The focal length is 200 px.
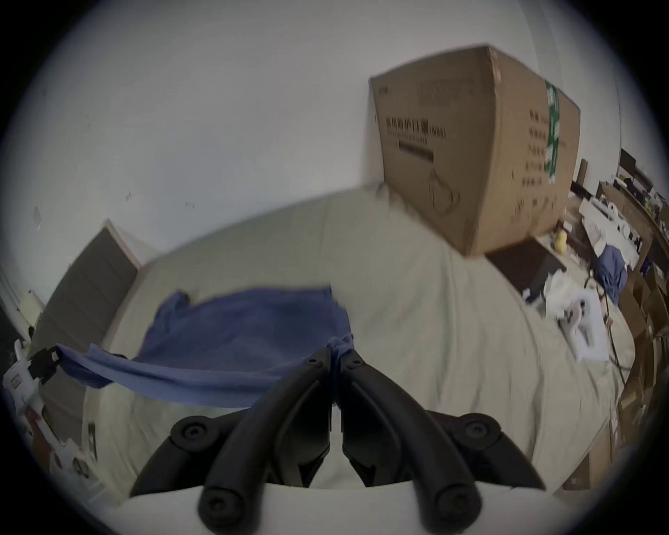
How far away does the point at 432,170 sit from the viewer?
466 millimetres

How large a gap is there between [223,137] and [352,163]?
563mm

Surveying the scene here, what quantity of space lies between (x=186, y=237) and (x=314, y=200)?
0.71m

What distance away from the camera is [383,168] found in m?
0.84

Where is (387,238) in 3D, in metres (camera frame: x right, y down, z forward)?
(0.149, -0.084, 0.540)

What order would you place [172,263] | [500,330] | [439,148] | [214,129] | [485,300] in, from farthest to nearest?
[172,263]
[214,129]
[439,148]
[485,300]
[500,330]

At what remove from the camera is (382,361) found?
0.996 ft

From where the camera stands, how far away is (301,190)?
84.3 cm

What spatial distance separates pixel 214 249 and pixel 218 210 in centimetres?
23.7

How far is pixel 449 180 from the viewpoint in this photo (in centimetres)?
41.2

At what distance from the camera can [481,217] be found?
1.142ft

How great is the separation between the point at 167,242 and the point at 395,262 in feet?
3.73

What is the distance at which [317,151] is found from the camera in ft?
2.43

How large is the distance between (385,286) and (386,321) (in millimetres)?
89

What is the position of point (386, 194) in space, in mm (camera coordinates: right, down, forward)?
(210, -295, 748)

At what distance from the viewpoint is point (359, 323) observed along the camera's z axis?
0.37 meters

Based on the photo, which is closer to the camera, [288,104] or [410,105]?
[410,105]

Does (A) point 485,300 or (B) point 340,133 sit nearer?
(A) point 485,300

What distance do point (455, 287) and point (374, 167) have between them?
0.69 m

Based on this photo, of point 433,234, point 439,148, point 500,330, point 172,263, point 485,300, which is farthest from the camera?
point 172,263

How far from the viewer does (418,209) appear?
2.053ft

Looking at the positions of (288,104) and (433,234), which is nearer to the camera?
(433,234)

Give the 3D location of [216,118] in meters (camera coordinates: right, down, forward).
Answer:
(-0.463, -0.590, 0.546)
